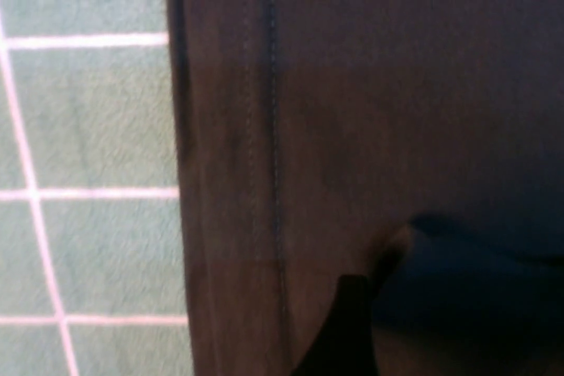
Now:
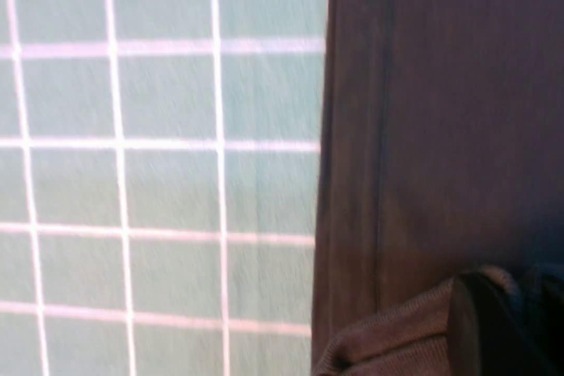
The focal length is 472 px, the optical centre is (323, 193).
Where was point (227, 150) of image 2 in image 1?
[6, 49]
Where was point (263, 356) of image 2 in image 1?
[126, 361]
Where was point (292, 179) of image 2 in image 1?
[127, 94]
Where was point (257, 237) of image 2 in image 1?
[85, 193]
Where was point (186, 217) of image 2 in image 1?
out of view
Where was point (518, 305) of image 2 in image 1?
on the gripper
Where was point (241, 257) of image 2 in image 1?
[66, 226]
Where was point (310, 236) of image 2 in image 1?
[171, 187]
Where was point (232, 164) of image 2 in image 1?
[20, 73]
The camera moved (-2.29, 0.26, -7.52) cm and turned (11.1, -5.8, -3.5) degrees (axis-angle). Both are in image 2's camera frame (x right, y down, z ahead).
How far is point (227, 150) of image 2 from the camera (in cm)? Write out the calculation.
Same point in image 1: (6, 49)
Lens distortion: small
With the camera's turn undone = (6, 49) rotated by (-11.1, 5.8, 3.5) degrees = (88, 134)
Disparity in x = 88 - 227 = -139 px
Pixels from centre = 88 - 323 = -235 px
Depth = (focal length * move right - pixels from centre * move ahead) / disparity = (472 * (-2.29) - (-235) * (-7.52)) / (-139) = (-1080.88 - 1767.2) / (-139) = -2848.08 / (-139) = 20.5 cm
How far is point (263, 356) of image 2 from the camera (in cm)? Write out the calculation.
Same point in image 1: (126, 361)
Lens distortion: small
With the camera's turn undone = (126, 361) rotated by (-11.1, 5.8, 3.5) degrees = (152, 452)
Disparity in x = 152 - 263 = -111 px
Pixels from centre = 152 - 323 = -171 px
Depth = (focal length * move right - pixels from centre * move ahead) / disparity = (472 * (-2.29) - (-171) * (-7.52)) / (-111) = (-1080.88 - 1285.92) / (-111) = -2366.8 / (-111) = 21.3 cm
